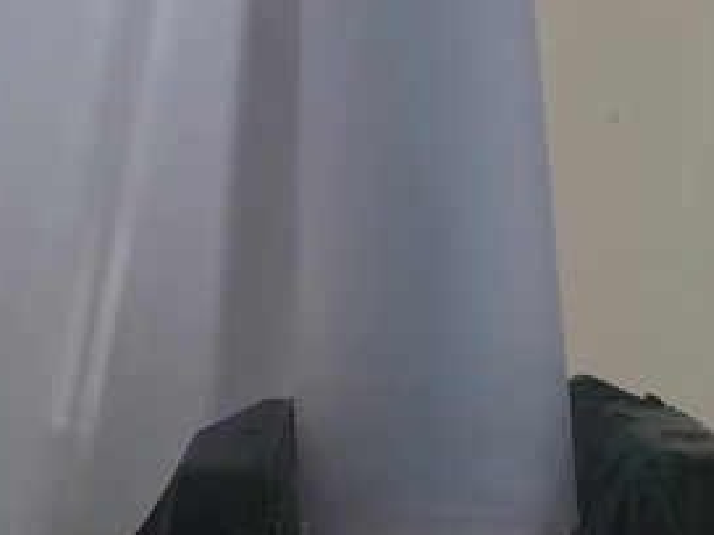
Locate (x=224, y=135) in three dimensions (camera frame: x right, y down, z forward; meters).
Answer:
(-0.019, -0.019, 0.150)

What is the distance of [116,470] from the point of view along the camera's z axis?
0.138 m

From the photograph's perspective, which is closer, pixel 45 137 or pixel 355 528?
pixel 355 528

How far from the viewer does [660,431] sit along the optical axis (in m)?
0.087

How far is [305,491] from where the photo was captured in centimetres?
9.5

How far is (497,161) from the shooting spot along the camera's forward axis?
0.105m

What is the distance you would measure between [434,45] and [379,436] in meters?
0.042

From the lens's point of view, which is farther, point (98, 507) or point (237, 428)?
point (98, 507)

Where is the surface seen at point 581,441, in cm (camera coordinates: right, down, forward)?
(2.0, 1.6, 9.4)

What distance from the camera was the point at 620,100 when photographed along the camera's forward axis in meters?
0.157

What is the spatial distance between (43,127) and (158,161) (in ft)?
0.056

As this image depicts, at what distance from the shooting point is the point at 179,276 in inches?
5.69

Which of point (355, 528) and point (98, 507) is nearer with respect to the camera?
point (355, 528)

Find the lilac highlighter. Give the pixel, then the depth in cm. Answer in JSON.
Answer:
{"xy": [421, 226], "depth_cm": 10.2}

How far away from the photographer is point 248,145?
14.9 cm

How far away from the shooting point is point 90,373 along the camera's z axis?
0.141 meters

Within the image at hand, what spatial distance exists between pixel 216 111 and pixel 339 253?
54mm
